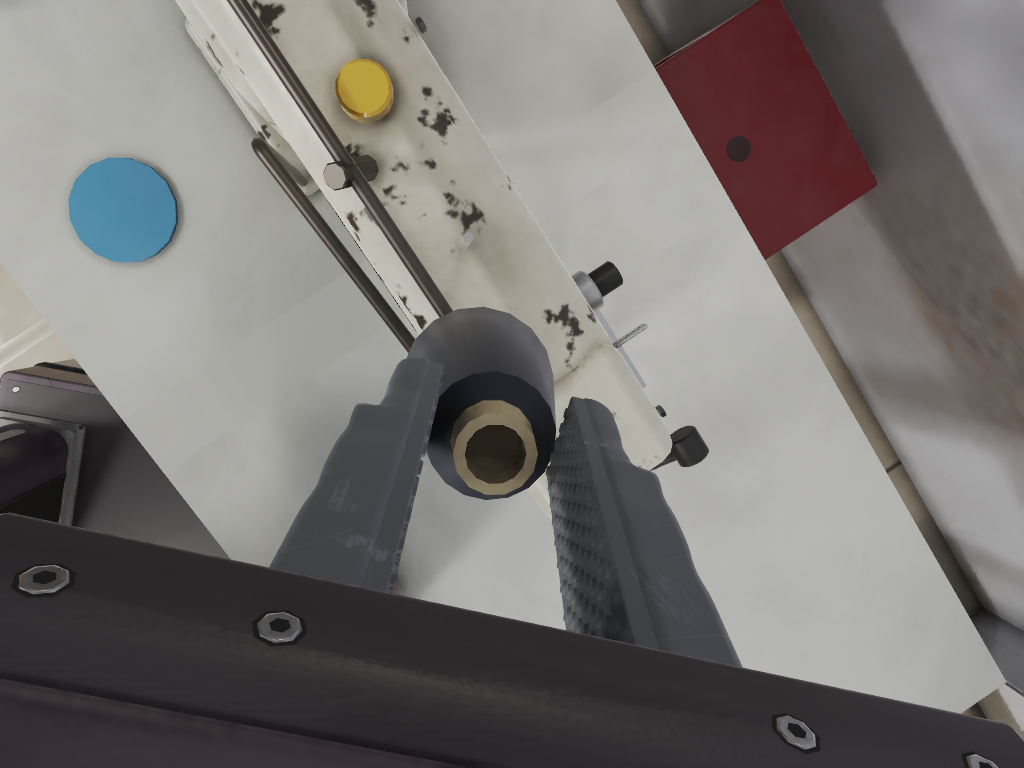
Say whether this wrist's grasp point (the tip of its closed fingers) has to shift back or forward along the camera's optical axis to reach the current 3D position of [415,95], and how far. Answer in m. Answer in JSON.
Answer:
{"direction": "forward", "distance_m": 0.186}

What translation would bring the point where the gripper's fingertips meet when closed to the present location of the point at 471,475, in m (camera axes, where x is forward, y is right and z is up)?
(-0.015, -0.006, -0.012)

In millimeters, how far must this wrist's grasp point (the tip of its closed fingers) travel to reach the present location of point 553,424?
16

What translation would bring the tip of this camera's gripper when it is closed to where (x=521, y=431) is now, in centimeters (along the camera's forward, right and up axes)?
(-1.6, 0.6, -0.2)

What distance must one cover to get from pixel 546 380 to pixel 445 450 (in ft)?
0.165

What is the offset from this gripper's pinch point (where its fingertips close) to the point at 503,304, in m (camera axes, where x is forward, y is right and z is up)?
(0.202, -0.001, 0.053)

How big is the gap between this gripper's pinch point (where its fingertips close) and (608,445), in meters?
0.039

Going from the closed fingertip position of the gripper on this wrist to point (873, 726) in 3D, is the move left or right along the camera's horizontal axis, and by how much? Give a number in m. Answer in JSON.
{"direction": "right", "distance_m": 0.041}

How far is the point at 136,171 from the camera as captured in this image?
57.4 centimetres

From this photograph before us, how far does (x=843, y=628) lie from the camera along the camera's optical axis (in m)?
0.696

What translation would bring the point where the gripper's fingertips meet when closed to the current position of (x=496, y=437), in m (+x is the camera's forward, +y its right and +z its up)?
(-0.007, 0.000, -0.004)

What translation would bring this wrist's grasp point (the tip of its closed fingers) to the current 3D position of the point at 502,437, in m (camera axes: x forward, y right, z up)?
(-0.006, 0.002, -0.004)

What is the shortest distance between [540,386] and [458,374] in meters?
0.023

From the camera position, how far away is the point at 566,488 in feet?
0.524

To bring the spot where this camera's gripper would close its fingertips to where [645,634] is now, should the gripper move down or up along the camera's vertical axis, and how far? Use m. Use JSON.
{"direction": "down", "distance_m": 0.024}

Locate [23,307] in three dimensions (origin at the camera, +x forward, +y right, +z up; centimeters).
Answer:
(125.4, -85.7, 13.4)

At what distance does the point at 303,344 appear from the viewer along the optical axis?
60.9 centimetres

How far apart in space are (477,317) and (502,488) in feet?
0.357

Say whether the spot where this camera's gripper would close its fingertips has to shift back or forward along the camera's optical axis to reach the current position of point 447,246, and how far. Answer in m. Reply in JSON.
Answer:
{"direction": "forward", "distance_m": 0.195}

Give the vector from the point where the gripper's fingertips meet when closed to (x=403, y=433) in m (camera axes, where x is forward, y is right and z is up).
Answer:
(-0.051, -0.016, 0.000)
